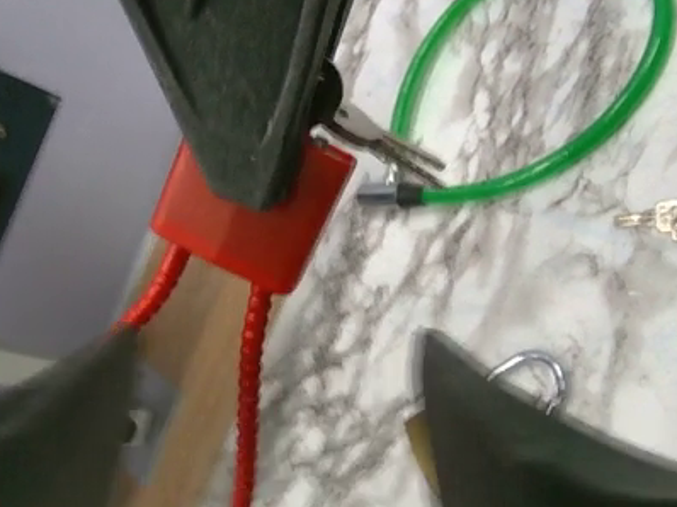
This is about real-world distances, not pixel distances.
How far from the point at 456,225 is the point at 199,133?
0.394 metres

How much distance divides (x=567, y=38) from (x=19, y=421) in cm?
47.8

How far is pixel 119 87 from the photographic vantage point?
28.11 inches

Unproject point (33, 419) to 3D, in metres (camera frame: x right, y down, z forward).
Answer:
(-0.042, 0.023, 0.090)

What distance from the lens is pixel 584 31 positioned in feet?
1.557

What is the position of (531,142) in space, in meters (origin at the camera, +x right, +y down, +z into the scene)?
(0.136, -0.078, 0.477)

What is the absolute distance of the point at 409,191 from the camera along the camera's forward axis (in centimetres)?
51.3

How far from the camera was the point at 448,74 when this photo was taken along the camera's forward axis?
544mm

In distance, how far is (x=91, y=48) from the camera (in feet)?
2.235

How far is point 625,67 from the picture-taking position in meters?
0.447

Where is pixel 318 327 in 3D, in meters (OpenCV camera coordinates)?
(-0.017, 0.062, 0.560)

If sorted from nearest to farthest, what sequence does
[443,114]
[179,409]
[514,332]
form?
[514,332]
[443,114]
[179,409]

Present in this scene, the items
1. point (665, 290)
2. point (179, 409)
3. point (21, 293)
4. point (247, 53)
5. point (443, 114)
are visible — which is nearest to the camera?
point (247, 53)

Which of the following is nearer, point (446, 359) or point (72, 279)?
point (446, 359)

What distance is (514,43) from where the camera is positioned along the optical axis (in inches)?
20.12

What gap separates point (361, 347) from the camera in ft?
1.719

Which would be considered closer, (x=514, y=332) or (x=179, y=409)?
(x=514, y=332)

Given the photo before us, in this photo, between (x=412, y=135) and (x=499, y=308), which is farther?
(x=412, y=135)

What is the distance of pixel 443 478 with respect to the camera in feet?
0.397

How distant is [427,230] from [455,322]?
7.8 centimetres

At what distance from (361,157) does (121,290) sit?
14.33 inches

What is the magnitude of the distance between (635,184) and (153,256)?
0.504 metres

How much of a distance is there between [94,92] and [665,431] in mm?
608
